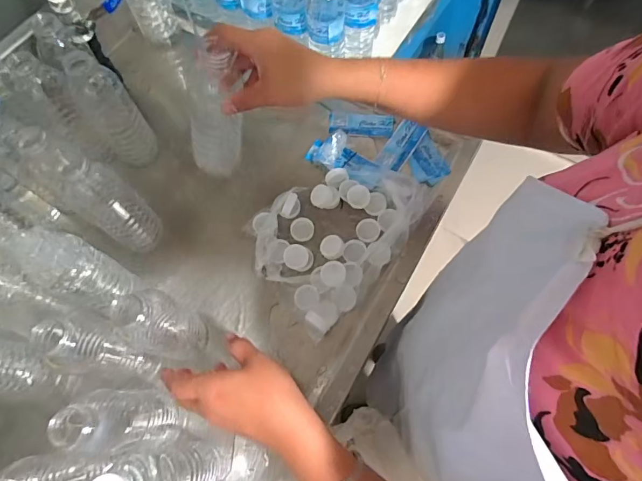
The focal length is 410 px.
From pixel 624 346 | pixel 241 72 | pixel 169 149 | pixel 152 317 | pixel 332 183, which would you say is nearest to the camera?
pixel 624 346

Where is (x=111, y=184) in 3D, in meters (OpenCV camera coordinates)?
(-0.226, -0.060, 0.451)

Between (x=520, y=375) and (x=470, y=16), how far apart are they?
1.478 m

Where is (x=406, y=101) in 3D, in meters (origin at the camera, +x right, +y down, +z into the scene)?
(0.087, -0.141, 0.415)

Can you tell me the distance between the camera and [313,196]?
0.562 metres

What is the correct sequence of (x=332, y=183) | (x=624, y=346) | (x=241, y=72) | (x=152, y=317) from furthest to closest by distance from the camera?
(x=332, y=183) → (x=152, y=317) → (x=241, y=72) → (x=624, y=346)

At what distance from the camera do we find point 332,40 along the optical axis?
61.1 centimetres

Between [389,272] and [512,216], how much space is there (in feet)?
0.779

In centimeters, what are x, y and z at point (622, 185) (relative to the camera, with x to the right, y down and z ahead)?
(17.3, -3.1, 23.2)

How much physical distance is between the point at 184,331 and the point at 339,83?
1.111 feet

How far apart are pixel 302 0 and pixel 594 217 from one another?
0.520 metres

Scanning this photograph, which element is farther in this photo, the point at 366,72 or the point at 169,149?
the point at 169,149

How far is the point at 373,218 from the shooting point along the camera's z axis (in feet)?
1.820

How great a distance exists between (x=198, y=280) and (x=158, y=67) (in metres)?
0.451

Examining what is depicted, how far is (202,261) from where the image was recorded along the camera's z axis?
550 millimetres

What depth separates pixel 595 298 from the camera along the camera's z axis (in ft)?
0.689

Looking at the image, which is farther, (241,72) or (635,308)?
(241,72)

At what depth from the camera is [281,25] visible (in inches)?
24.54

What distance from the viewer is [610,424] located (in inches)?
7.06

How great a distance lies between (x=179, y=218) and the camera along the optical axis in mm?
637

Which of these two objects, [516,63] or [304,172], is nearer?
[516,63]

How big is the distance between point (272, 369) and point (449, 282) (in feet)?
0.572

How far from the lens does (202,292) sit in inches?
20.87
